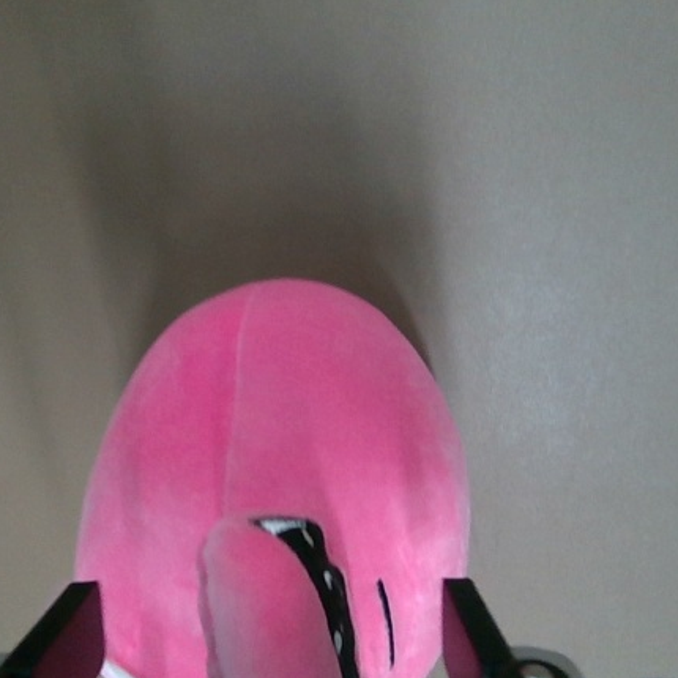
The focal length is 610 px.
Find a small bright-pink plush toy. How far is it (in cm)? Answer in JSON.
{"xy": [275, 519], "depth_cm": 14.9}
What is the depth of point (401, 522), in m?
0.19
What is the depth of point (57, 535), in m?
0.35
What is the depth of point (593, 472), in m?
0.29
